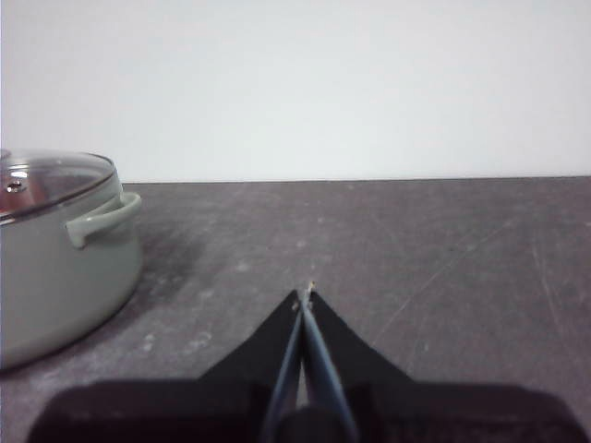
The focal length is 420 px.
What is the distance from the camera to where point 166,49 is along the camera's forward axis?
0.745 m

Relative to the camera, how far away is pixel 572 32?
0.649m

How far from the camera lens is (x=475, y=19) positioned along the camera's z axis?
2.172ft

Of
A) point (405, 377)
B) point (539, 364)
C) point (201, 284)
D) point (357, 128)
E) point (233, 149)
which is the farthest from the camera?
point (233, 149)

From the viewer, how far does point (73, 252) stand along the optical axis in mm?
349

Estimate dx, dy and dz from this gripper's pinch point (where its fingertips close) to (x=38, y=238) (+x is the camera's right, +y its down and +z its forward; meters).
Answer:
(-0.205, -0.011, 0.191)

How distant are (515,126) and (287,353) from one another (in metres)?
0.747

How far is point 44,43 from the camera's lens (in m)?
0.766

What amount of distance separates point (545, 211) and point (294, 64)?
46.3 cm

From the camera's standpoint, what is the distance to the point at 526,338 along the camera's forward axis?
35.4cm

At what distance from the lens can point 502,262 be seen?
18.55 inches

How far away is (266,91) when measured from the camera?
752 mm

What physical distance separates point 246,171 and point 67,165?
383mm

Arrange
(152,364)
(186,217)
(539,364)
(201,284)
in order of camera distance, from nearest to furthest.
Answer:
(539,364)
(152,364)
(201,284)
(186,217)

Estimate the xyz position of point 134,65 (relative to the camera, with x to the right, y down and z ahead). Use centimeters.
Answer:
(-30.7, -28.3, 76.3)

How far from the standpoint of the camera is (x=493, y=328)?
36.9cm

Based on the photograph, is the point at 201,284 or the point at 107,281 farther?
the point at 201,284

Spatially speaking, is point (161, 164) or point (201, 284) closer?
point (201, 284)

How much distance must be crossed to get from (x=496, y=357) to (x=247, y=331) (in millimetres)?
213

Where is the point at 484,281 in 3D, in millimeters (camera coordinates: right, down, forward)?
(190, 64, 439)

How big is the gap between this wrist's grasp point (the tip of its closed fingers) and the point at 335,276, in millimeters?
338

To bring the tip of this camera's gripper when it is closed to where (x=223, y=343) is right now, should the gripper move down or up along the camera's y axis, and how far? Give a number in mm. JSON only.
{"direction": "down", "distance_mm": 85}

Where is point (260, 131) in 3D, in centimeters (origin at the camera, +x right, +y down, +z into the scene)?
(-7.9, -16.7, 78.3)

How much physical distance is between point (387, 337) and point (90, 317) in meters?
0.263

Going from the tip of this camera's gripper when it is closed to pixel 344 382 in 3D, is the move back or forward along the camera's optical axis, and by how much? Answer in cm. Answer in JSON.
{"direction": "back", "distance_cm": 5.5}

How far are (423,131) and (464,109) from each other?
0.248 feet

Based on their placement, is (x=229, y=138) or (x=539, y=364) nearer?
(x=539, y=364)
